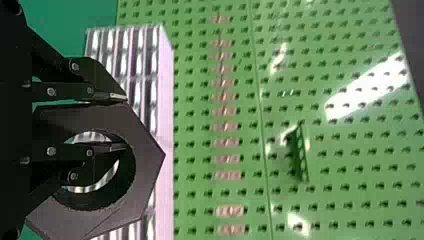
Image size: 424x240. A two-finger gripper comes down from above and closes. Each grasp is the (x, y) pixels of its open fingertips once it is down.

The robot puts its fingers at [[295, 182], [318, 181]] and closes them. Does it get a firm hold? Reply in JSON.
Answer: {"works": false, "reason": "off_balance"}

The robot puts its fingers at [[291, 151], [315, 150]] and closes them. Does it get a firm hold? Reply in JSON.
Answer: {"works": true}

